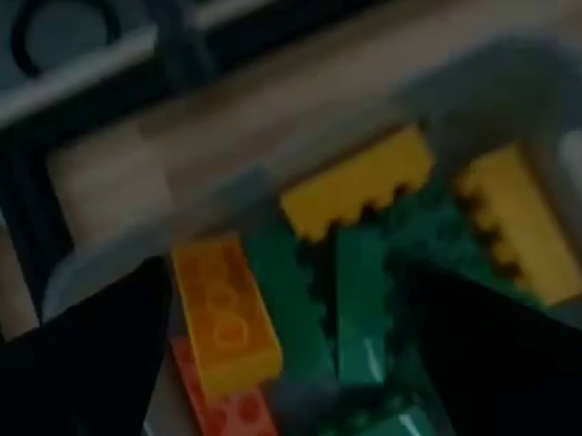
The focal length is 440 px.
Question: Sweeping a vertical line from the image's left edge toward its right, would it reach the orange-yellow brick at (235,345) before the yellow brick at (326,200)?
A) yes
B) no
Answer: A)

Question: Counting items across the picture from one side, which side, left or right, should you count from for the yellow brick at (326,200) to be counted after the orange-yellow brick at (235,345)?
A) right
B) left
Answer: B)

